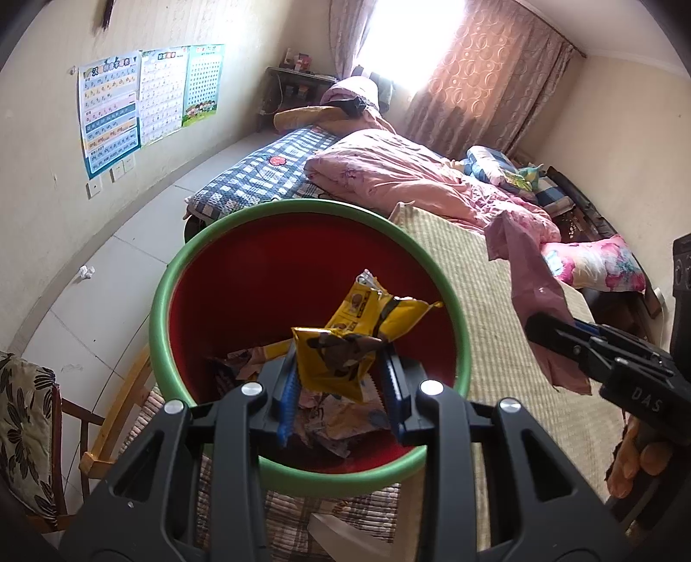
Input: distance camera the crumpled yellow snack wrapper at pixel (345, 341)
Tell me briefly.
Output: Roughly 100 millimeters from the viewpoint.
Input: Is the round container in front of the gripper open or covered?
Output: Open
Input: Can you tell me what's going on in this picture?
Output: A gripper holds a crumpled yellow wrapper over a round bin with a green rim and red inside, in a bedroom with bedding, curtains and wall charts.
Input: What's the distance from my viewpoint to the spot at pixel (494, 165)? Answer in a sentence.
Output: The depth is 1598 millimeters.
